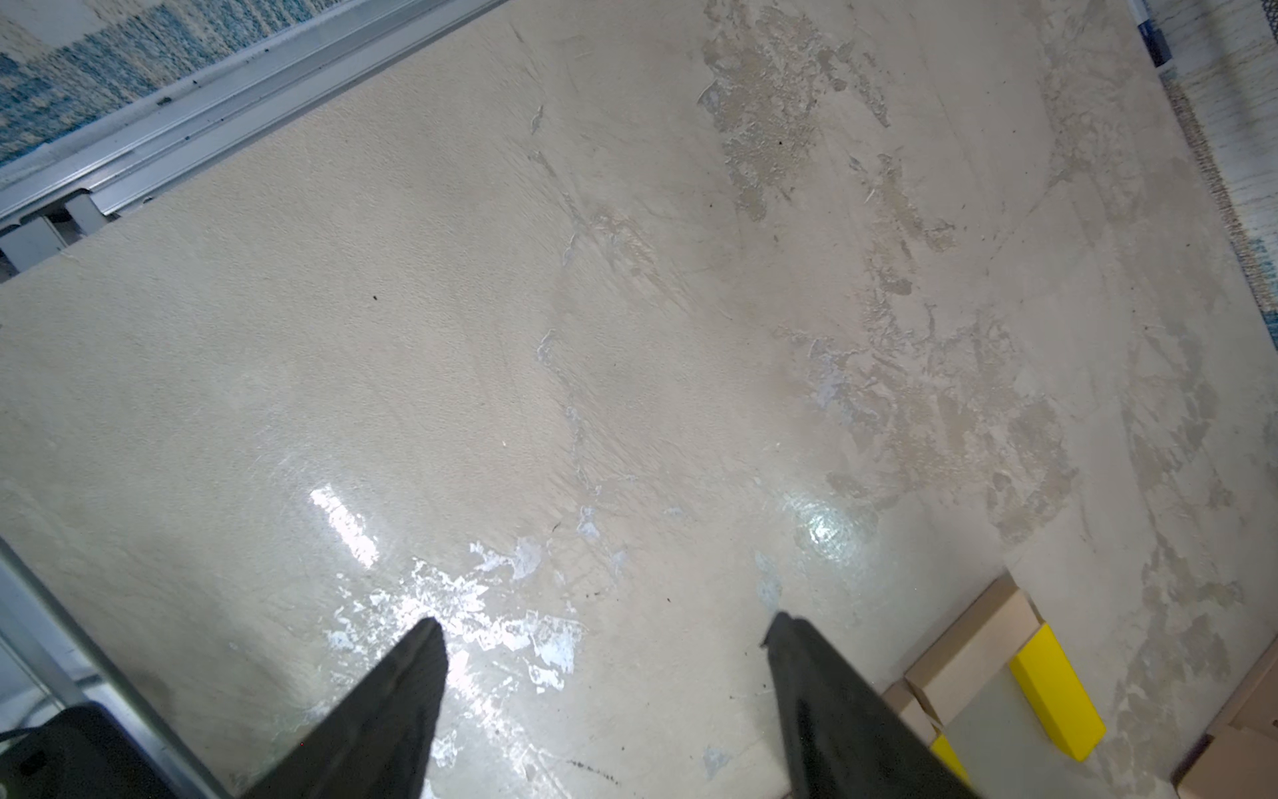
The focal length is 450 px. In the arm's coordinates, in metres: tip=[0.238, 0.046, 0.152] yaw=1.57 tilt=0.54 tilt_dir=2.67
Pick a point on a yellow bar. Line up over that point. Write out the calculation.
Yellow bar: pixel (1040, 667)
Spot straight below the gripper: (552, 497)
Offset right in the picture ≈ 0.305 m
Offset up in the picture ≈ -0.114 m
Picture right, in the arm's axes = (cos(yaw), sin(yaw)) = (cos(1.57), sin(1.57)) = (0.001, 1.000)
Picture up, in the arm's axes = (-sin(yaw), cos(yaw)) = (-1.000, 0.001)
Move = offset right × picture right + offset up × picture up = 0.305 × (0.001, 1.000) + (-0.114) × (-1.000, 0.001) = (0.114, 0.305) m
New position = tip + move = (0.238, 0.046) + (0.114, 0.305) = (0.352, 0.351) m
Distance to move = √(0.114² + 0.305²) = 0.326 m
Already lined up (within 0.02 m)? 0.326 ≥ 0.02, so no
